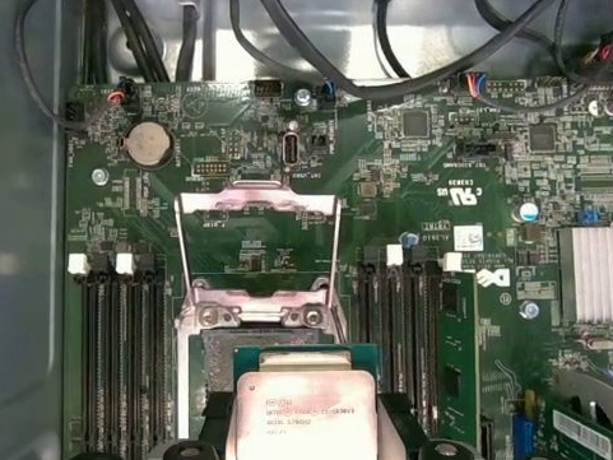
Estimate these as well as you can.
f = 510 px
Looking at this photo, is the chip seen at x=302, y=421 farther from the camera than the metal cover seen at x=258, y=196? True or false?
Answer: False
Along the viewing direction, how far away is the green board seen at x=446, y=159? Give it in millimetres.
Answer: 236 millimetres
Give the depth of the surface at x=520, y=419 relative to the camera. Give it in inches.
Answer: 8.9 inches
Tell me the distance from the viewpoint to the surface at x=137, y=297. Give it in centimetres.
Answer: 22.3 centimetres
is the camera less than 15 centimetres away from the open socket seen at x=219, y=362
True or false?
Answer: False
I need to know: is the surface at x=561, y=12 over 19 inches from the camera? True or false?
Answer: False
